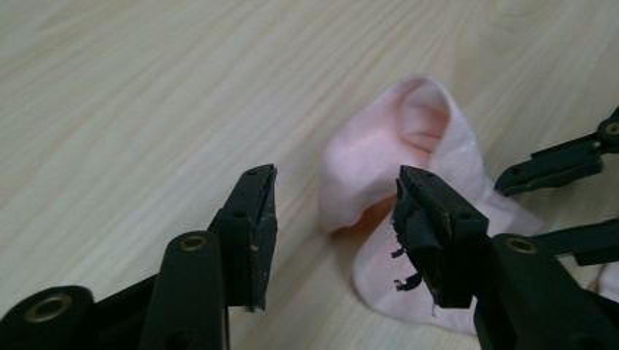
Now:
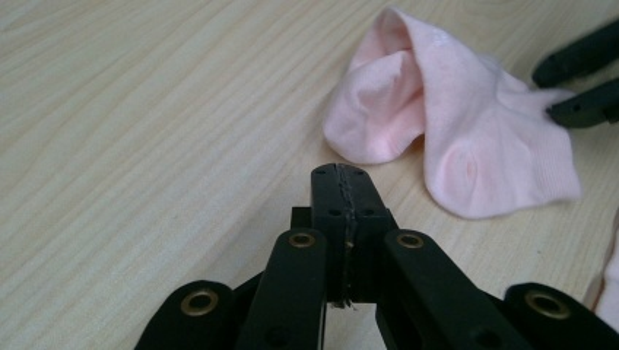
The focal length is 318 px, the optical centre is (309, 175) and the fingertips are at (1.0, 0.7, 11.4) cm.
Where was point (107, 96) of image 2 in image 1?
[146, 99]
